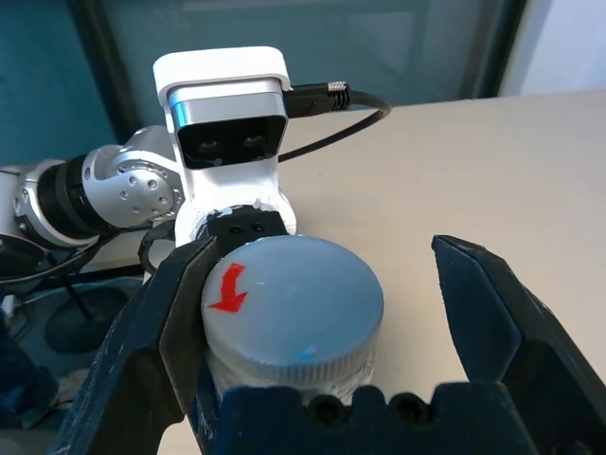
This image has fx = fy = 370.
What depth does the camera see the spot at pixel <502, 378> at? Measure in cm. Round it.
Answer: 8 centimeters
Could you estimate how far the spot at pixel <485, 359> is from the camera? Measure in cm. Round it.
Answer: 9 centimeters
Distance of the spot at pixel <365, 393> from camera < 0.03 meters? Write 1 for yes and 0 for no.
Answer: 0
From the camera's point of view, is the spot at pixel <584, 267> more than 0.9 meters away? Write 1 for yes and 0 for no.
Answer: 0
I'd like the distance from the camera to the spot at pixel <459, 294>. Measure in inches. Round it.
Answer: 4 inches
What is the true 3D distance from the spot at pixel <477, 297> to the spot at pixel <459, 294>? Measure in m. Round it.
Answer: 0.01 meters
